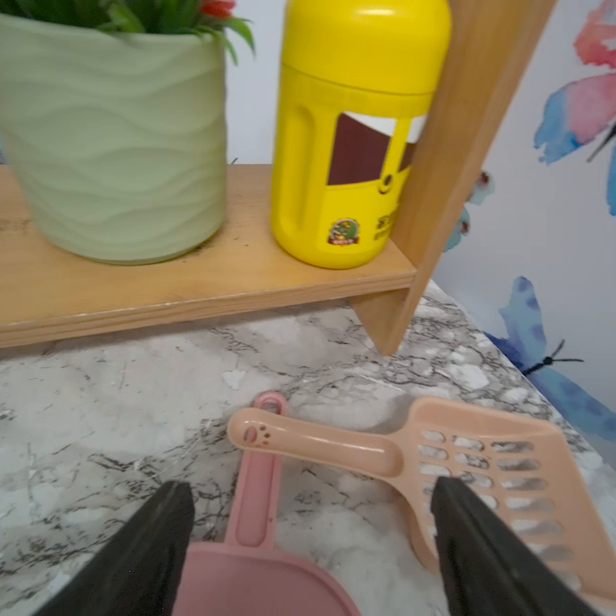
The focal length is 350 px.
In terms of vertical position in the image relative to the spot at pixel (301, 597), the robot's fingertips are further up.
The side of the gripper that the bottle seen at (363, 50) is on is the right.
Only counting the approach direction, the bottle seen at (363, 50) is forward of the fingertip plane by 10.0 cm.
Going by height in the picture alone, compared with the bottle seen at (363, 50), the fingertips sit lower.
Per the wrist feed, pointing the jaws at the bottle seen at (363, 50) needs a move up.
